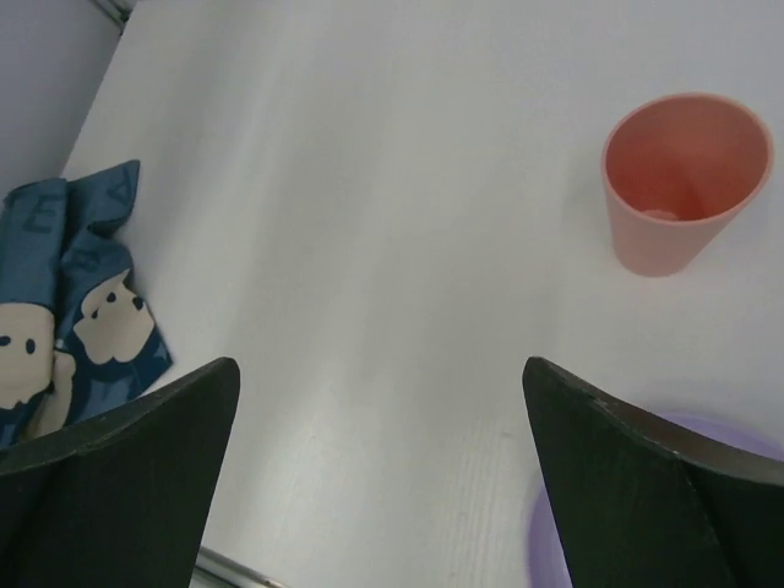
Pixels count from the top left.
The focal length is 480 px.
If you stood opposite the camera facing the lens, which side is the round lilac plastic plate @ (548, 570) on, left or right?
left
Which direction, left or right, would the pink cup travel in this view if relocated farther from the gripper on the same side?
right
To move the pink cup off the picture by the shortest route, should it be slid left or right?
right
